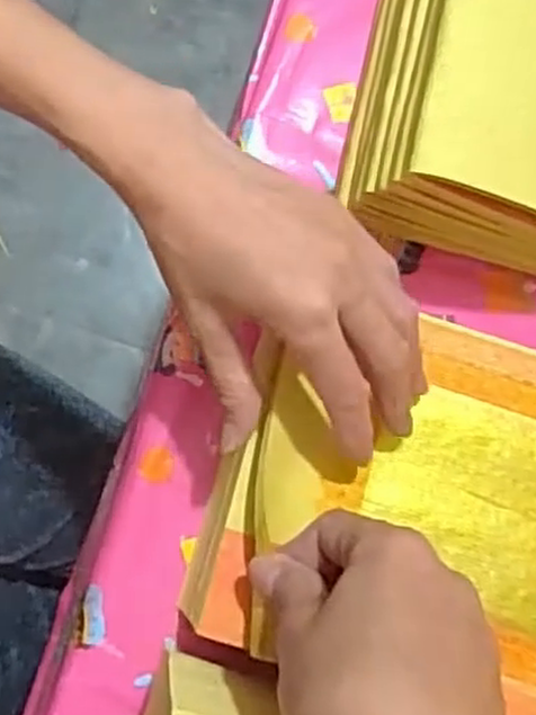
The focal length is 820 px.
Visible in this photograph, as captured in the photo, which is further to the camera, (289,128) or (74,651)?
(289,128)

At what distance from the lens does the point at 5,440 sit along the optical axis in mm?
594

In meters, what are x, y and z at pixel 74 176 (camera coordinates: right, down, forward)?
(-0.286, -0.268, 1.173)

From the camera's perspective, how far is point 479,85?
37.3cm

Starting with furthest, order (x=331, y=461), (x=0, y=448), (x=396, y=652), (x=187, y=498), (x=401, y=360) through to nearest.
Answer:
(x=0, y=448)
(x=187, y=498)
(x=331, y=461)
(x=401, y=360)
(x=396, y=652)

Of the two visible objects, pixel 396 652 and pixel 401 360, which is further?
pixel 401 360

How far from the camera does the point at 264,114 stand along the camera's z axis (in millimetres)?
441

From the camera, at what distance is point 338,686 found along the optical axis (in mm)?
250

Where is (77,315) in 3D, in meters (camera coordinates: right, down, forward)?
(-0.280, -0.061, 1.187)

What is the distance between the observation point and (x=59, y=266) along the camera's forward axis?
1178 millimetres

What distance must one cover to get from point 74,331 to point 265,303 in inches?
36.27

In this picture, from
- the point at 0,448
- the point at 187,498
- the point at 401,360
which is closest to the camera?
the point at 401,360

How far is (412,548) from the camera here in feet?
0.979

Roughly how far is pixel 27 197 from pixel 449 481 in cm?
93.6

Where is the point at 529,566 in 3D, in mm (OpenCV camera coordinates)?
(111, 87, 394)

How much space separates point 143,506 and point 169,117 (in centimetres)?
19.4

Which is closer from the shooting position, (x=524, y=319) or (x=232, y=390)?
(x=232, y=390)

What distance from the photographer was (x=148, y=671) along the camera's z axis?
0.407 meters

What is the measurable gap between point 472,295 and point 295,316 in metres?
0.171

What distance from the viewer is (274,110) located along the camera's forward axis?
0.441 metres

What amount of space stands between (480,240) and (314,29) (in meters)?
0.150

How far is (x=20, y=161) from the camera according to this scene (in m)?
1.162

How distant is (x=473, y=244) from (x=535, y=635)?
0.179 meters
